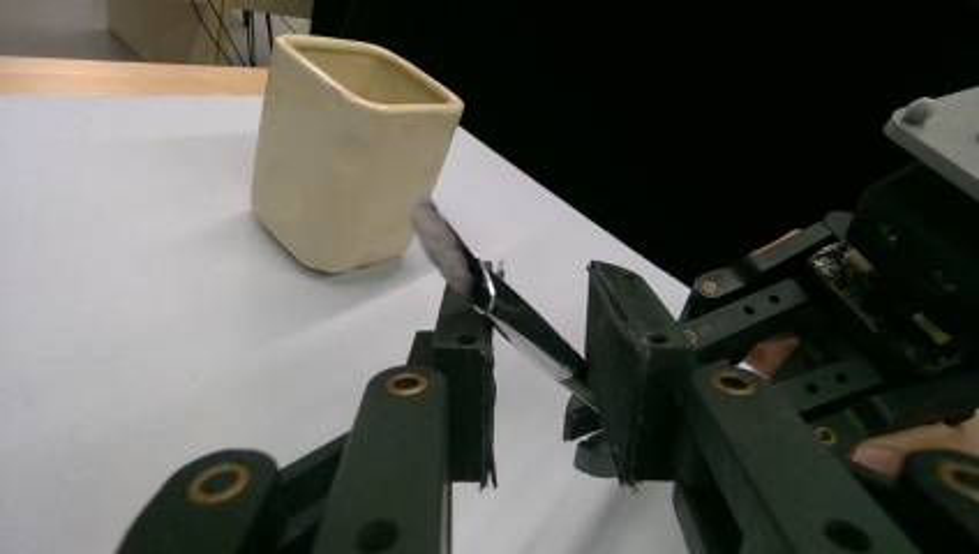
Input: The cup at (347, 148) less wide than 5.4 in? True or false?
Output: True
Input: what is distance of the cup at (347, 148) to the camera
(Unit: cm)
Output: The cup at (347, 148) sits about 23.2 cm away.
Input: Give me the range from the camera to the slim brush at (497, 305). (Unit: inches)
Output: Approximately 3.5 in.
